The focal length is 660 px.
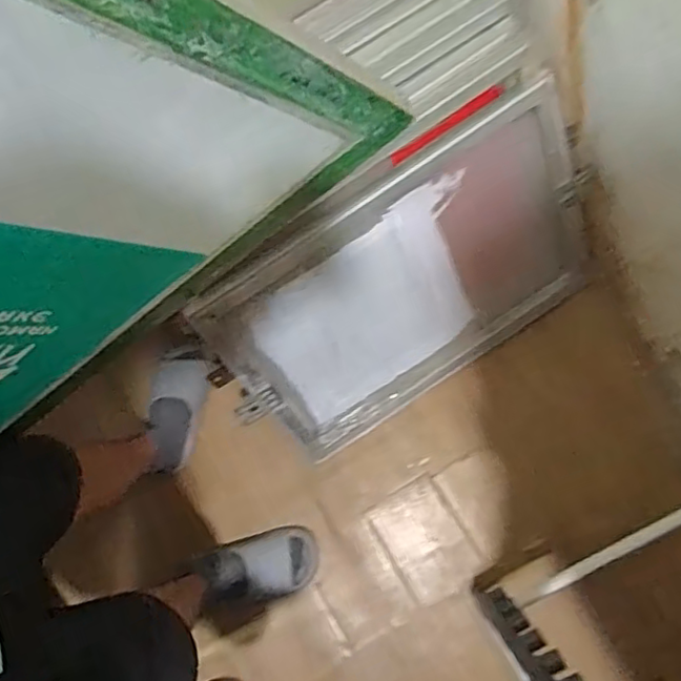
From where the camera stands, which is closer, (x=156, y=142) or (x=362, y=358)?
(x=156, y=142)

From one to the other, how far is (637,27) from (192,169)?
636 mm

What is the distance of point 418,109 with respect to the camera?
0.989 m

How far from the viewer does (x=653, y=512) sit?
3.848 feet

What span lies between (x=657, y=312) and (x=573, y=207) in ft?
0.864

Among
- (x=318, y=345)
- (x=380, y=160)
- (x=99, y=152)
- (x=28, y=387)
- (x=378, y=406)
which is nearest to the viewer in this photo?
(x=28, y=387)

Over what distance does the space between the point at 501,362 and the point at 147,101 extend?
809 mm

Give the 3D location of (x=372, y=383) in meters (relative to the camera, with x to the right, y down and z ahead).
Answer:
(0.062, 0.082, 1.276)

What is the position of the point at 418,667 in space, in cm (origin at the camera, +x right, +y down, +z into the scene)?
(14.8, 61.9, 125.1)

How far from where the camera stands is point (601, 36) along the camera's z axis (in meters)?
0.968

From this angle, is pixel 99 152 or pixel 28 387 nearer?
pixel 28 387

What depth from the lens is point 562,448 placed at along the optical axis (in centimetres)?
123.6

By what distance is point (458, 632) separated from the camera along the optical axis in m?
1.248

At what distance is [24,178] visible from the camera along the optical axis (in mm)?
841

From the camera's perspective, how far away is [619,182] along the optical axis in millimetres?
1141

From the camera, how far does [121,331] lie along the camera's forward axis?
0.660 metres

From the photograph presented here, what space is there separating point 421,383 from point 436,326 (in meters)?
0.125

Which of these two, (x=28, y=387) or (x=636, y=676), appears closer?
(x=28, y=387)

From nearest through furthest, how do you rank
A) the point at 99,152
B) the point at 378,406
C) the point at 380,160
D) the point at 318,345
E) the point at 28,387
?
1. the point at 28,387
2. the point at 99,152
3. the point at 380,160
4. the point at 318,345
5. the point at 378,406

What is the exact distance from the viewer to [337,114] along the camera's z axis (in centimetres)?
46.9

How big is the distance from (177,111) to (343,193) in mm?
283

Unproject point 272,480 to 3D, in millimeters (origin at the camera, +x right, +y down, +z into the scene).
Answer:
(-135, 278, 1314)

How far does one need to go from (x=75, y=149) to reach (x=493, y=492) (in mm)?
935
